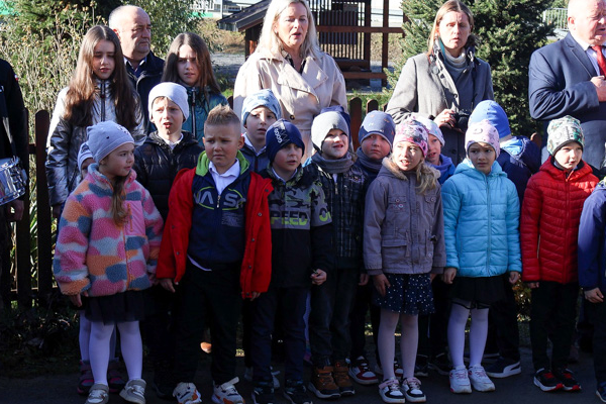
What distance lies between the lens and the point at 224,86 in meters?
24.5

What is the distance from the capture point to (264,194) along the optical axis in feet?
16.2

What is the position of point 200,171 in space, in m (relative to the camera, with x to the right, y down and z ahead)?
(-0.55, -0.17, 4.95)

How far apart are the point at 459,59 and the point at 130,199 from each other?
246cm

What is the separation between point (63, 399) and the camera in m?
5.09

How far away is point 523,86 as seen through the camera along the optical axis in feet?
48.0

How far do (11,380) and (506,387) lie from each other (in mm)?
2926

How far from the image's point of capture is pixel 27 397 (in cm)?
511

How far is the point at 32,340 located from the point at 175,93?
189 centimetres

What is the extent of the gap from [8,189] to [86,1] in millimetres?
7345

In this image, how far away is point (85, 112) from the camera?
538 centimetres

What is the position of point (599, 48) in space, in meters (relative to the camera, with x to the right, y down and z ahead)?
(1.97, -1.02, 5.96)

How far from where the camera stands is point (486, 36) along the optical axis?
48.8 feet

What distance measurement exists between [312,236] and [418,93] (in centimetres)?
151

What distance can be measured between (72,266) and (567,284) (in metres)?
2.83

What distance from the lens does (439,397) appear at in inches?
207

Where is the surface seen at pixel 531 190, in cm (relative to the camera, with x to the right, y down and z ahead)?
(136, -7, 535)

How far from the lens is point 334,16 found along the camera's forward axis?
26227mm

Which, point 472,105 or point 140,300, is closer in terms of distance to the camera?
point 140,300

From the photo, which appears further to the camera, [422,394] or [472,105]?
[472,105]
